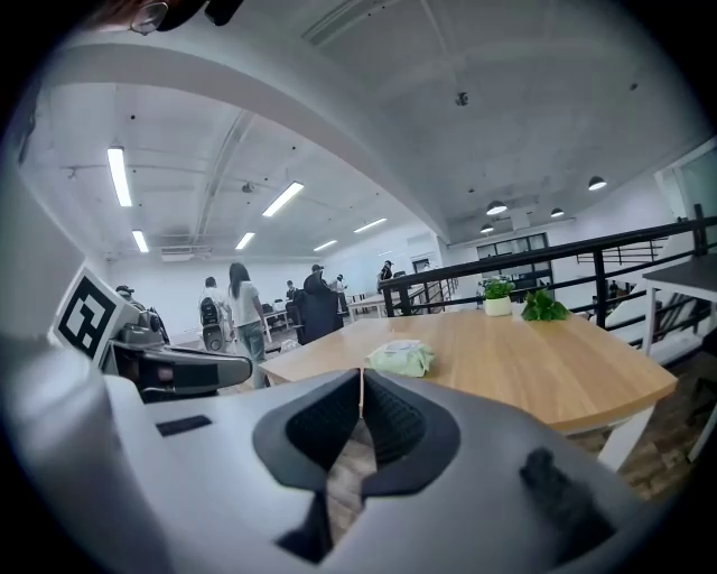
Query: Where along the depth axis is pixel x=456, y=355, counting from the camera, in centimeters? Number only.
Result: 44
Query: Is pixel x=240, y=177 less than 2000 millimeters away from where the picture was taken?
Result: Nope
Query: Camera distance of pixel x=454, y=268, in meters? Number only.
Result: 1.00
